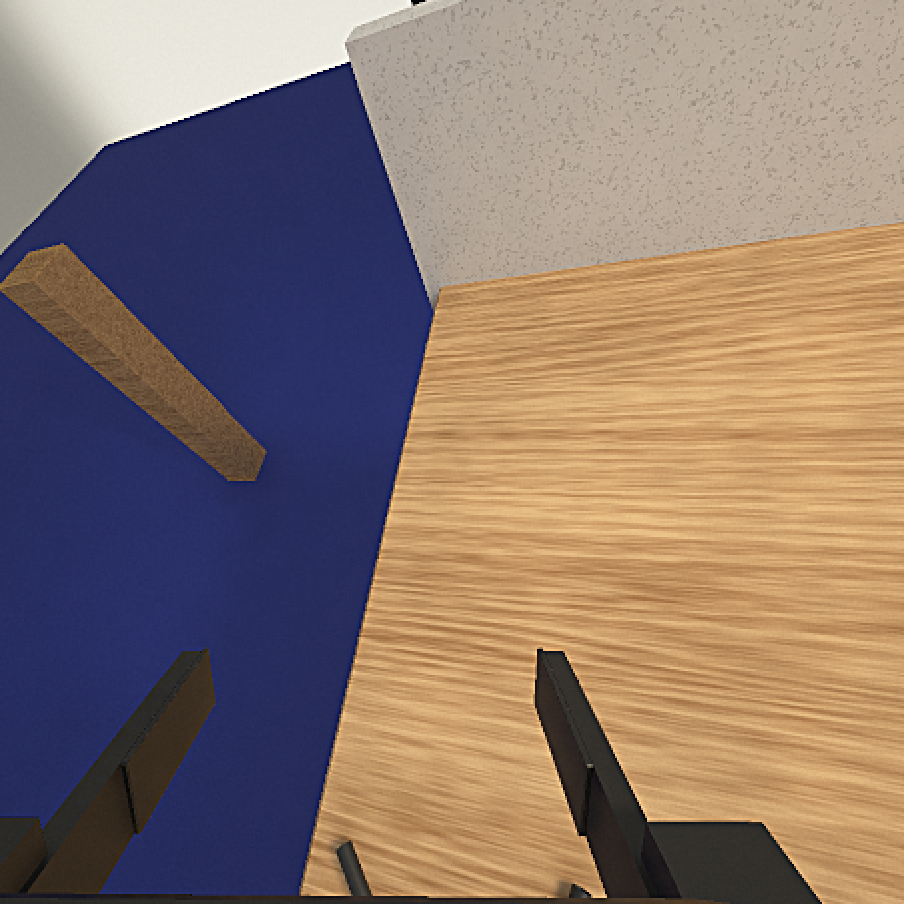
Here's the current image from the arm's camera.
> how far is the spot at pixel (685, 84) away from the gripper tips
0.296 m.
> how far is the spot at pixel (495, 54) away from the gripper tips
0.282 m.
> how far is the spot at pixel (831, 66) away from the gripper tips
0.318 m.
